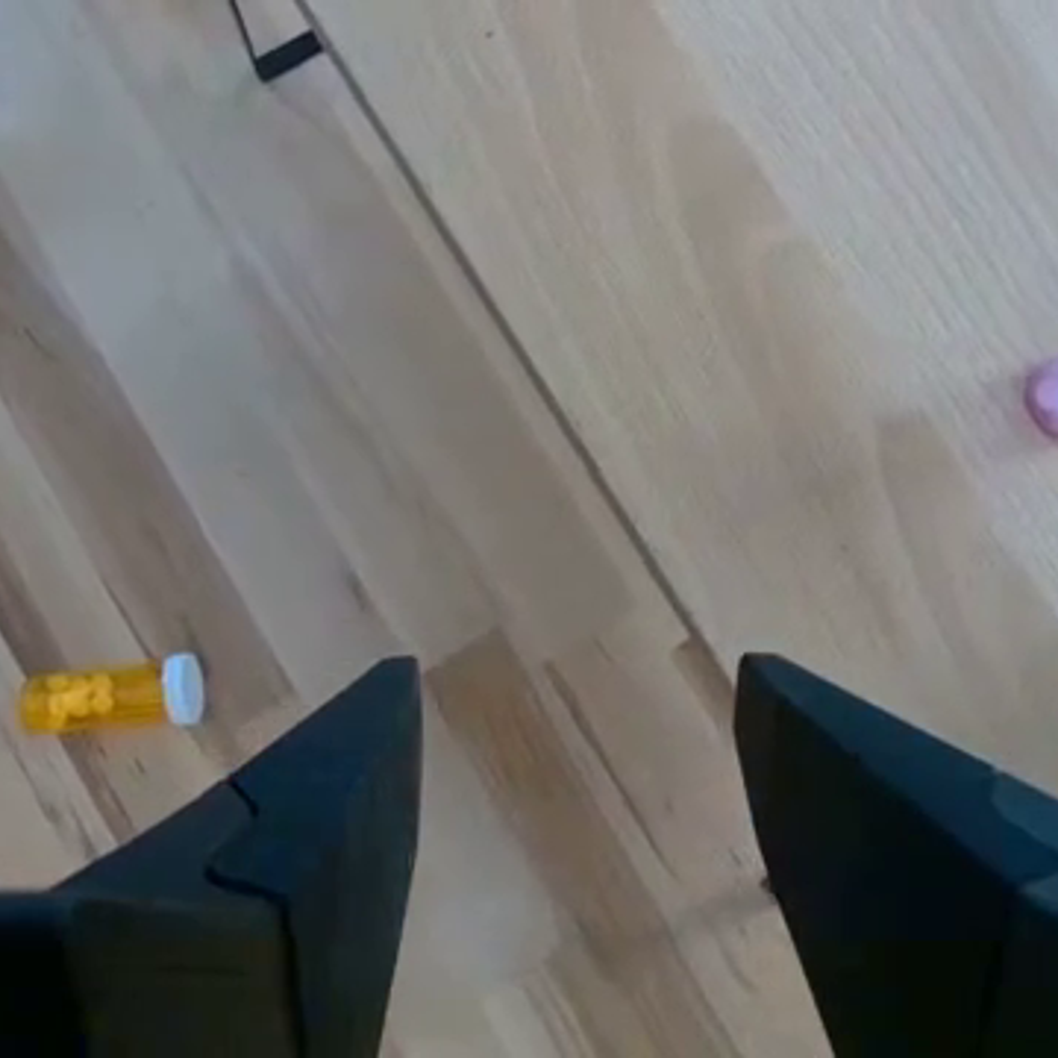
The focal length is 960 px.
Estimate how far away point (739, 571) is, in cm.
23.9
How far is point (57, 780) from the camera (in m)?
0.367
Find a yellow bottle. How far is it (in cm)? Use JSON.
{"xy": [127, 695], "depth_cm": 36.0}
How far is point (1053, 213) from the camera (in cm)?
25.4
